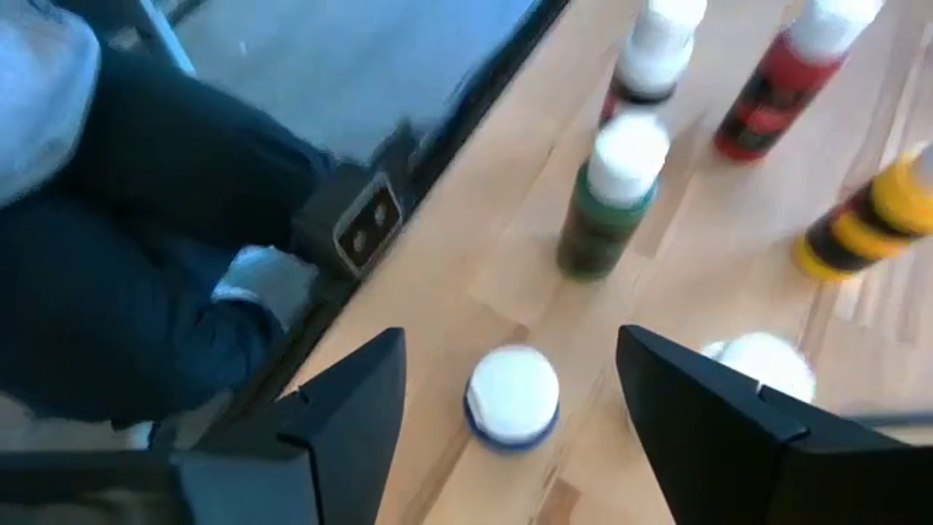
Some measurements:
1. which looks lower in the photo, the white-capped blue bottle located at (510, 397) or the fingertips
the white-capped blue bottle located at (510, 397)
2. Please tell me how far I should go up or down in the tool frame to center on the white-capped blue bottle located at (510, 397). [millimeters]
32 millimeters down
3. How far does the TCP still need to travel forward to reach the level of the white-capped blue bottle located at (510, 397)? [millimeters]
roughly 22 millimeters
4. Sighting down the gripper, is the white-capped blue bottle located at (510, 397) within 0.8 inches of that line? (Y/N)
N
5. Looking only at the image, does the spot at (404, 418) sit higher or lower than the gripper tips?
lower
